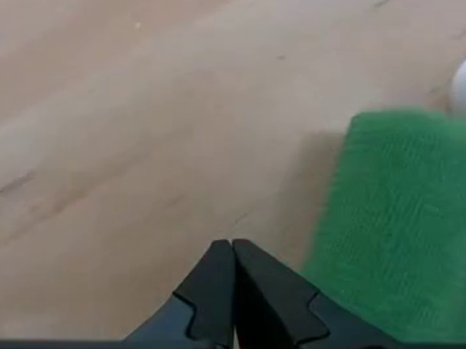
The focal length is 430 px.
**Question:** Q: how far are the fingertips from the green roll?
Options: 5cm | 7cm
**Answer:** 7cm

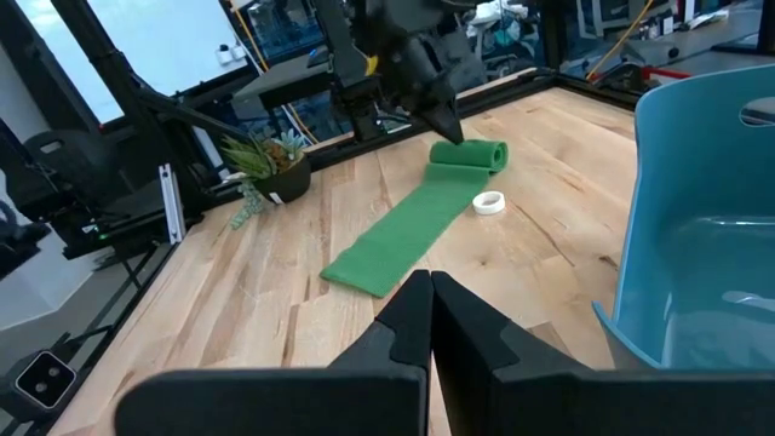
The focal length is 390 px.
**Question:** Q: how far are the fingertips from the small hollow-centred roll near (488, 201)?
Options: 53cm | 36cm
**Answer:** 36cm

